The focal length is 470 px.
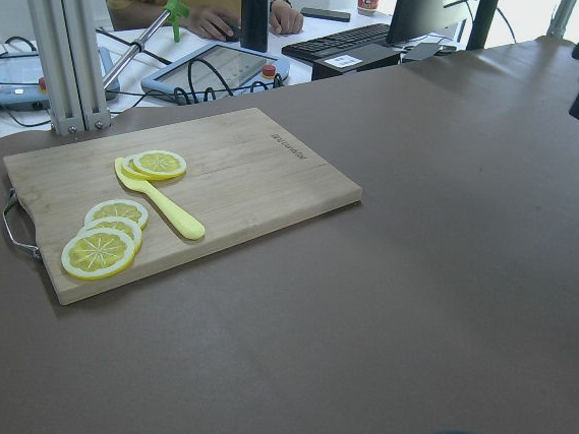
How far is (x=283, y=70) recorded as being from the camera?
1.059 m

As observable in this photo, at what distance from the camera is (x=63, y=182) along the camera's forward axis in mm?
503

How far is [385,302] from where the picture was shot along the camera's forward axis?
0.425 metres

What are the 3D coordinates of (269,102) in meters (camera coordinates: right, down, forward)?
(-0.032, -0.181, 0.748)

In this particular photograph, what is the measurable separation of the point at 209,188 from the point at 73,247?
155mm

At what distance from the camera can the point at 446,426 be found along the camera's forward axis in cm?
33.2

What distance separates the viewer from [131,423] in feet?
1.038

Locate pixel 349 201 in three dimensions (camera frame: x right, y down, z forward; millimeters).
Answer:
(69, -17, 540)

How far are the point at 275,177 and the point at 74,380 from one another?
297 mm

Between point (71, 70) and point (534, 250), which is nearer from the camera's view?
point (534, 250)

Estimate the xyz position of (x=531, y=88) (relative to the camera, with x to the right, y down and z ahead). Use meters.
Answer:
(0.465, -0.247, 0.905)

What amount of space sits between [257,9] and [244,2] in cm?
3.7

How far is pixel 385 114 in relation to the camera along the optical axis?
29.61 inches

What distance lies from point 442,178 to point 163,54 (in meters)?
0.808

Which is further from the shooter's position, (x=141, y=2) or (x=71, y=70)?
(x=141, y=2)

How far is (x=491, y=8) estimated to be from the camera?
1053 mm

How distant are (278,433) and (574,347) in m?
0.267

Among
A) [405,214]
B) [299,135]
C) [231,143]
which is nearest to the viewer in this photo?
[405,214]

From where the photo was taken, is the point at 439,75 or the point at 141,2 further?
the point at 141,2

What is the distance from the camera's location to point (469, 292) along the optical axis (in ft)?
1.458

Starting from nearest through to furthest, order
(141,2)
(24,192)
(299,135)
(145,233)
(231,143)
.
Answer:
1. (145,233)
2. (24,192)
3. (231,143)
4. (299,135)
5. (141,2)

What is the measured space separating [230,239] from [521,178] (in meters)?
0.409

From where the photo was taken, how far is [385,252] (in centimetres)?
48.1
